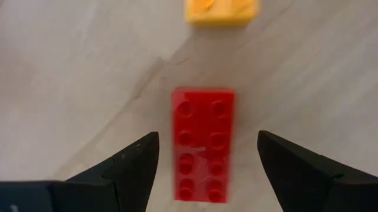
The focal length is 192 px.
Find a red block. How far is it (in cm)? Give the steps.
Position in the image: (203, 144)
Endpoints: (173, 144), (230, 146)
Apparent size = √((230 - 173)² + (146 - 144)²) = 57 px
True size ≈ 2.9 cm
Distance = focal length × true size / apparent size = 192 × 2.9 / 57 = 9.8 cm
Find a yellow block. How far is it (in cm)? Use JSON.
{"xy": [222, 12], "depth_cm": 8.5}
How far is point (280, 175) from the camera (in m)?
0.08
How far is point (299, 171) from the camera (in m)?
0.07
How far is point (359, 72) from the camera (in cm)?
10.3
